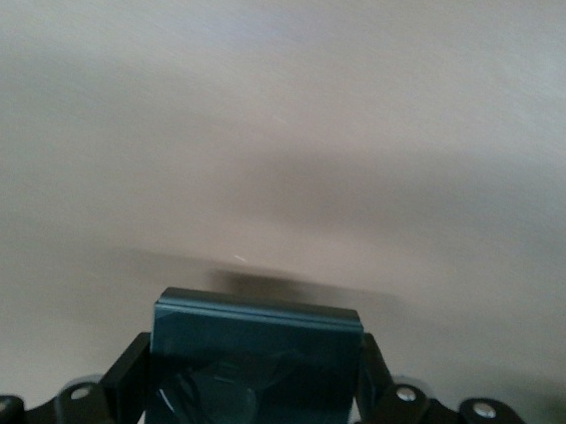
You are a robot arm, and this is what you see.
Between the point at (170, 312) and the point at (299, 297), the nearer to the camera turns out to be the point at (170, 312).
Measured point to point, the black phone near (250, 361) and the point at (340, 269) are 6cm apart.
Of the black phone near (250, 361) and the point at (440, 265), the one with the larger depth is the point at (440, 265).
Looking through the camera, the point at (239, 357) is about 14cm away.
